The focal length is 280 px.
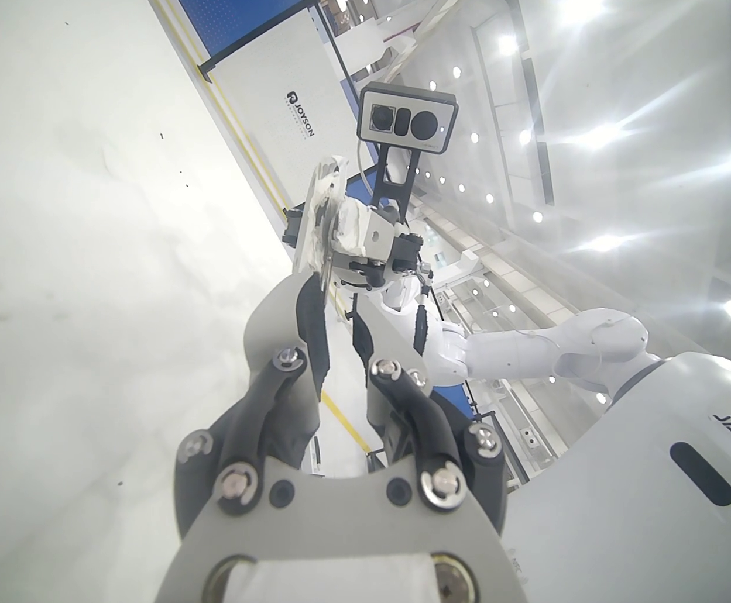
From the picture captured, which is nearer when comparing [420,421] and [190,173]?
[420,421]

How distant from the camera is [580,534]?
1.002ft

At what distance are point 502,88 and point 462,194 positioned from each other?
8.865ft

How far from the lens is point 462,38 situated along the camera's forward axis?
4680 millimetres

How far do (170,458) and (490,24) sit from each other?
6212 mm

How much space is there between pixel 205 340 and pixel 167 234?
116mm

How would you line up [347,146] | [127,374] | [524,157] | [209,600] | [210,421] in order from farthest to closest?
1. [524,157]
2. [347,146]
3. [210,421]
4. [127,374]
5. [209,600]

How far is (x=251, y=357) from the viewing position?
0.09 m

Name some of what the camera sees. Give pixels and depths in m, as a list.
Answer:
- key [326,255]: 0.124 m

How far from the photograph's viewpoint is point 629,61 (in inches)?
108.62

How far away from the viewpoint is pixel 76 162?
19.2 cm

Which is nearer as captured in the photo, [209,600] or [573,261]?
[209,600]

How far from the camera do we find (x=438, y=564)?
0.05m

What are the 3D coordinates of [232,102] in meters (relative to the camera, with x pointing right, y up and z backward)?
(-1.224, 1.837, -2.433)

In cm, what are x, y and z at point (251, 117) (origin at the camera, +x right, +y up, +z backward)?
(-105.8, 171.7, -249.4)

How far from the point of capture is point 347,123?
100.61 inches

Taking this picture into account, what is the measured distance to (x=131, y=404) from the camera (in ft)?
0.56

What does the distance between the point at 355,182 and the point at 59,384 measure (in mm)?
2969
